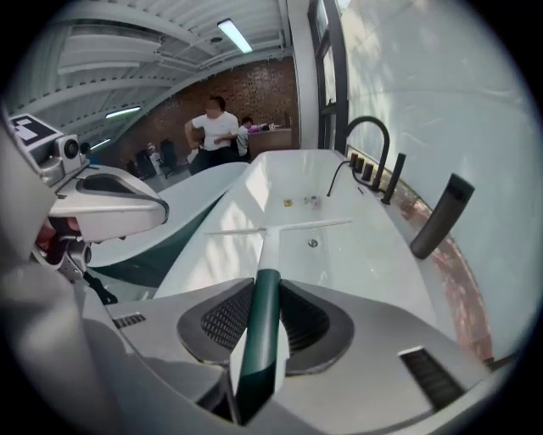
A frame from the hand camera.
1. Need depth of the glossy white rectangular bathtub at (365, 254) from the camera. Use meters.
Approx. 0.424 m
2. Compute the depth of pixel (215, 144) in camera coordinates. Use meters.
Approx. 1.327 m
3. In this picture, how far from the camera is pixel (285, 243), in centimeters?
Approx. 83.5 cm
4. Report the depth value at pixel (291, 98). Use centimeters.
Approx. 231.5 cm
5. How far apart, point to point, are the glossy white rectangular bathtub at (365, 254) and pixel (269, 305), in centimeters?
Approx. 50.0 cm
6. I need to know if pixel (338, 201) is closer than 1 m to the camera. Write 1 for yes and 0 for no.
1
